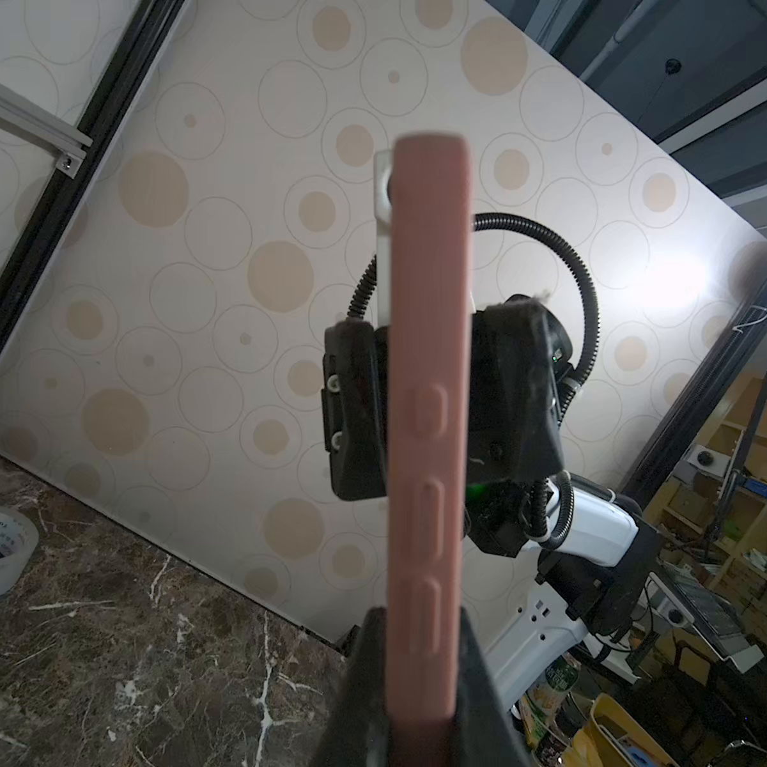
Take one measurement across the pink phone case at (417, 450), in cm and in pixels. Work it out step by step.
True size ≈ 1.1 cm
Edges: (388, 450), (465, 450)
Size in pixels = 465 − 388 = 77 px
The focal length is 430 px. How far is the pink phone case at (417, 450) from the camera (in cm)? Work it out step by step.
Depth = focal length × true size ÷ size in pixels = 430 × 1.1 ÷ 77 = 6.1 cm
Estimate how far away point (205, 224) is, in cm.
67.4
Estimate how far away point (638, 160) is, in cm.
70.1
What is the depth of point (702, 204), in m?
0.716
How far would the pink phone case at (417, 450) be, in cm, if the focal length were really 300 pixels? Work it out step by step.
Depth = focal length × true size ÷ size in pixels = 300 × 1.1 ÷ 77 = 4.3 cm
